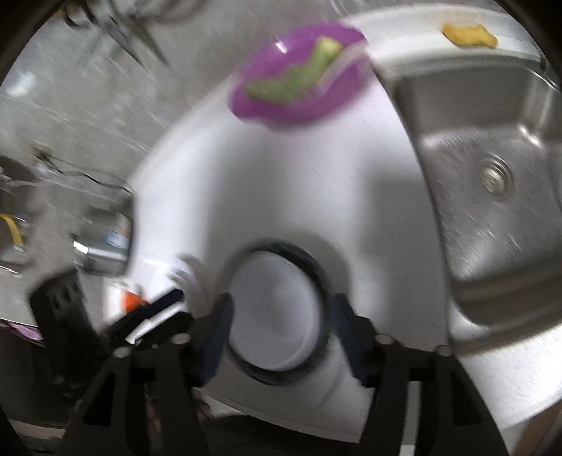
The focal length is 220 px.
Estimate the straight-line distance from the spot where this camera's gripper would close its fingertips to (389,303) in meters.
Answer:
0.117

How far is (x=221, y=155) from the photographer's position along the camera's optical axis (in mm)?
380

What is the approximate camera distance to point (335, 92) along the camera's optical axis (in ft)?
0.579

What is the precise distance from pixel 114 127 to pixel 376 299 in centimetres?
65.0

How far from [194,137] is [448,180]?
593 millimetres

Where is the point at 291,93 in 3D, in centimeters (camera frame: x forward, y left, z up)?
(21.9, -1.1, 18.3)

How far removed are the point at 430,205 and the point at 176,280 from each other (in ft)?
1.242

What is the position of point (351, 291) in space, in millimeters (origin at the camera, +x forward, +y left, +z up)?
(206, -70, -50)

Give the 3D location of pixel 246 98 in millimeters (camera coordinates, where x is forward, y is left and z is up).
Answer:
(260, 53, 210)

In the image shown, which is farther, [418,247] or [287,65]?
[287,65]

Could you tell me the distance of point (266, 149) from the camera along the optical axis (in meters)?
0.314

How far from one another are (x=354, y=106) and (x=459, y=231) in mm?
303

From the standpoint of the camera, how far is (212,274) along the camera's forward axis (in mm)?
330

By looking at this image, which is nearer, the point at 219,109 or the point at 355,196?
the point at 355,196

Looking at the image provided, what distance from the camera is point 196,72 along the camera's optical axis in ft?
0.959

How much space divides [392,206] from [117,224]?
0.743 meters

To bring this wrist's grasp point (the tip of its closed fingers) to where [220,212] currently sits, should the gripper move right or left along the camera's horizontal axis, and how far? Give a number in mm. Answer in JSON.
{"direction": "left", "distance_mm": 103}

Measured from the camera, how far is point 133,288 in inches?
21.80

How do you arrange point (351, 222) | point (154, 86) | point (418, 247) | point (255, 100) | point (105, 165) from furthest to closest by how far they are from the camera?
point (105, 165) → point (154, 86) → point (255, 100) → point (351, 222) → point (418, 247)

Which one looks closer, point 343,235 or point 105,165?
point 343,235

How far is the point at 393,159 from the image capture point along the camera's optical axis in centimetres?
20.1

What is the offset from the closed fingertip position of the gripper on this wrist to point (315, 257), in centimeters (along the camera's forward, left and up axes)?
(10.7, -3.6, 1.9)

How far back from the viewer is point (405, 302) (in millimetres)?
173

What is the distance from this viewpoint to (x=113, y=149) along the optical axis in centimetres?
43.8

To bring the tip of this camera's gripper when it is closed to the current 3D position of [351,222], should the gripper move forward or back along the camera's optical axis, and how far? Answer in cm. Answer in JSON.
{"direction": "forward", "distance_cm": 9.0}

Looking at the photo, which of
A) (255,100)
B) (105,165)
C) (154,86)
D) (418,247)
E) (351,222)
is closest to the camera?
(418,247)

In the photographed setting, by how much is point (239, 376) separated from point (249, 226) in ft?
0.728
